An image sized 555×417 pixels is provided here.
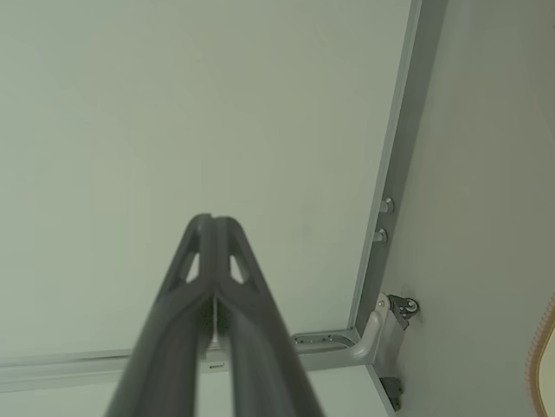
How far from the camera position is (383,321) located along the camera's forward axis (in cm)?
101.3

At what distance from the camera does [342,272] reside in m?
1.101

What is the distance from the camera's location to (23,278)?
90.6cm

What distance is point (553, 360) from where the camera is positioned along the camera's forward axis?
1.603 ft

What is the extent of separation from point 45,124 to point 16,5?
0.213 meters

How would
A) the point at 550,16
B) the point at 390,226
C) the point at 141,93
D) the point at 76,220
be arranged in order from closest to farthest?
1. the point at 550,16
2. the point at 141,93
3. the point at 76,220
4. the point at 390,226

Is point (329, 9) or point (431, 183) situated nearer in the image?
point (329, 9)

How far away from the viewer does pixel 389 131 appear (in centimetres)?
91.7

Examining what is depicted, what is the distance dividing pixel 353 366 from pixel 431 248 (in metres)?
0.354

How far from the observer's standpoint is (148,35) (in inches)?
27.99

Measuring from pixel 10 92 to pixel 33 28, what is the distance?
0.127m

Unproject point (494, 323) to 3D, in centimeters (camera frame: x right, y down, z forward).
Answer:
(35.7, 19.2, 78.2)

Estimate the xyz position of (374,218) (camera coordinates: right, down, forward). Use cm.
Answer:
(21.6, 2.1, 102.2)

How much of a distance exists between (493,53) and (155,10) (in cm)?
55.2

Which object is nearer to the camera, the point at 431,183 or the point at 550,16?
the point at 550,16

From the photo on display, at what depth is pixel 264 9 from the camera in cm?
73.7

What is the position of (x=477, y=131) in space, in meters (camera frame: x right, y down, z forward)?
(0.330, -0.130, 0.771)

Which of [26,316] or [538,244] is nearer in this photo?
[538,244]

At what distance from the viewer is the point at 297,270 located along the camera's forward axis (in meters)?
1.069

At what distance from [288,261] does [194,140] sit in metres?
0.387

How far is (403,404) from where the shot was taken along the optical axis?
110.5cm

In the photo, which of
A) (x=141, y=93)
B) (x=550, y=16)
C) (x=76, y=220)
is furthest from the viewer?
(x=76, y=220)

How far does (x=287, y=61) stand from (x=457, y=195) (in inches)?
15.61
